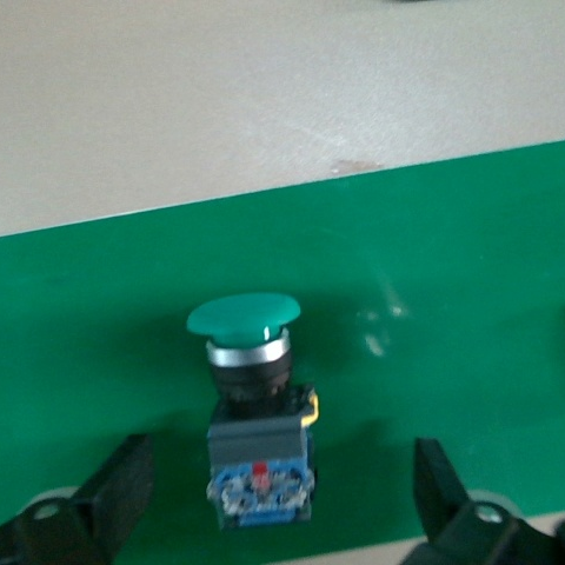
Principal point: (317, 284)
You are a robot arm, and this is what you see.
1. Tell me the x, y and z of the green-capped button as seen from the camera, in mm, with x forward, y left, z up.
(155, 26, -12)
